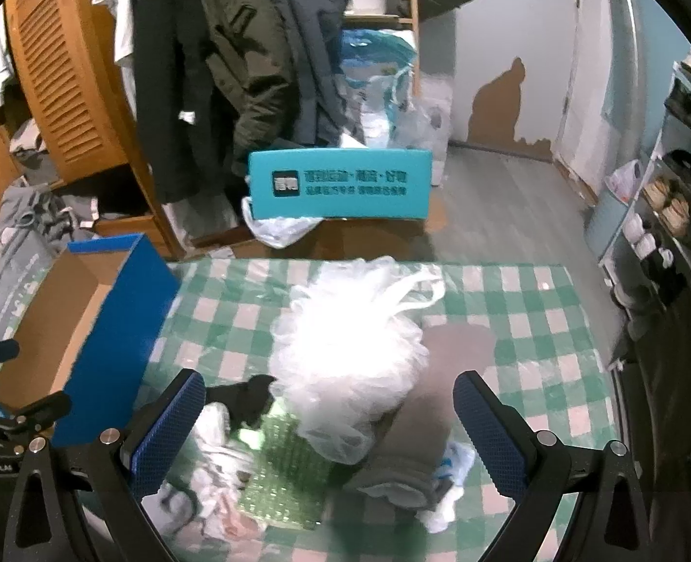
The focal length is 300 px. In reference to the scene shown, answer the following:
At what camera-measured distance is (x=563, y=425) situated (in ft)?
0.824

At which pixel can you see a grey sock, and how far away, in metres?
(419, 441), 0.207 metres

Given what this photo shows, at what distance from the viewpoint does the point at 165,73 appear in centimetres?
43.2

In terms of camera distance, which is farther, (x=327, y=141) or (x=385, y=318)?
(x=327, y=141)

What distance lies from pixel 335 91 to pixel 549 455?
55.2 centimetres

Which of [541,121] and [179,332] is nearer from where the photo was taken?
[179,332]

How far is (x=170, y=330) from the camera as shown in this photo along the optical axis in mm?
338

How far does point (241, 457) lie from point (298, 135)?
541 mm

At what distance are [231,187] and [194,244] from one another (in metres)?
0.298

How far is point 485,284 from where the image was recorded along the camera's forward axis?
38.1 cm

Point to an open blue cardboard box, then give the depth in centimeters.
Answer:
[113, 334], 26.1 centimeters

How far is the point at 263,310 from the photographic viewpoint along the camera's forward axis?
37.6 cm

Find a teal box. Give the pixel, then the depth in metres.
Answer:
[342, 186], 0.538 metres

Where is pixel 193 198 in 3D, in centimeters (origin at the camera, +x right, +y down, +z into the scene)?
(-44.2, -24.4, 77.7)

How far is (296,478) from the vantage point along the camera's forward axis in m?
0.223

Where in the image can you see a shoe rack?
[668, 208]

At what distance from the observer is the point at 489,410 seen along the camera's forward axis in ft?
0.251

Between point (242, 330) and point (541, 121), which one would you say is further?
point (541, 121)

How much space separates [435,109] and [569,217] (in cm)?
99.8

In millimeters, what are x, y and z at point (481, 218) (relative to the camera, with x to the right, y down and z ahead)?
(524, -241, 1059)

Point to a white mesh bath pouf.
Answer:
(352, 344)

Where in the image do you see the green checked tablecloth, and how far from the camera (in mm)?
(526, 324), 345 mm

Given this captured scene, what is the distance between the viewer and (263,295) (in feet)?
1.273
